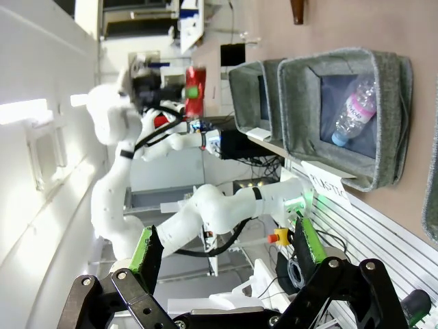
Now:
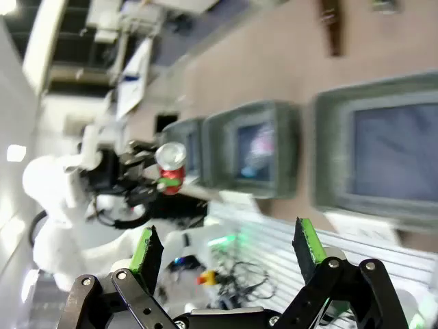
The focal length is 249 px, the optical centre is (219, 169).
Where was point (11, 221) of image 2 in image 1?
[80, 166]
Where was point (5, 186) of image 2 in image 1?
[71, 132]
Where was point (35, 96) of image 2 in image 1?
[94, 41]
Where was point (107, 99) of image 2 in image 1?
[169, 35]
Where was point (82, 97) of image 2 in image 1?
[143, 35]
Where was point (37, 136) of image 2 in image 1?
[101, 79]
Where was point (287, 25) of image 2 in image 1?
out of view
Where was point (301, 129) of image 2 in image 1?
[413, 94]
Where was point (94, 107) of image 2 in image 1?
[156, 44]
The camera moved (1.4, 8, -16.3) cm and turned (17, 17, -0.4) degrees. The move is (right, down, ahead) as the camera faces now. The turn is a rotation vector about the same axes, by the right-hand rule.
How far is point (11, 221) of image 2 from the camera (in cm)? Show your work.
Match in image 1: (80, 166)
Lens distortion: too large to triangulate
Depth: about 273.5 cm
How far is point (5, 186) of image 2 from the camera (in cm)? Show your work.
Match in image 1: (71, 132)
Lens distortion: too large to triangulate
Depth: about 260.0 cm
